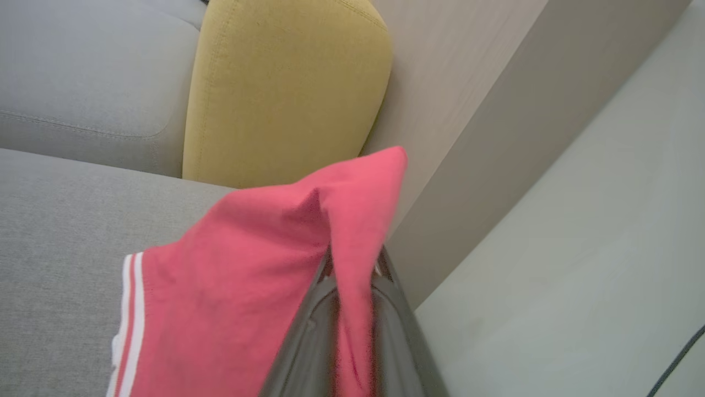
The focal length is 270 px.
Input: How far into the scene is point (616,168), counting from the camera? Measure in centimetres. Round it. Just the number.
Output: 40
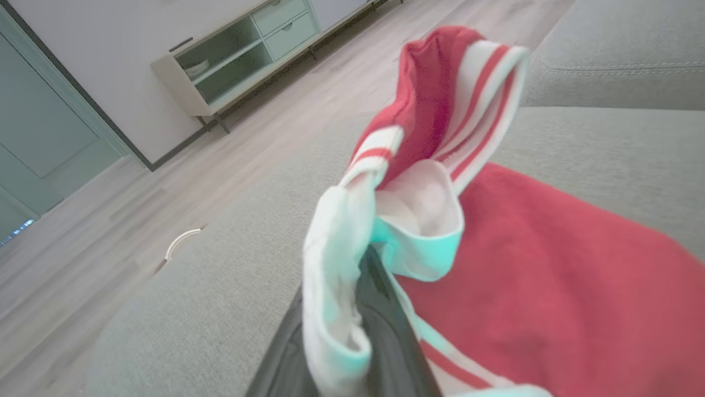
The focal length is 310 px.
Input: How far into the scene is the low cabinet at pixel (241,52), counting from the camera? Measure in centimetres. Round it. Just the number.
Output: 203
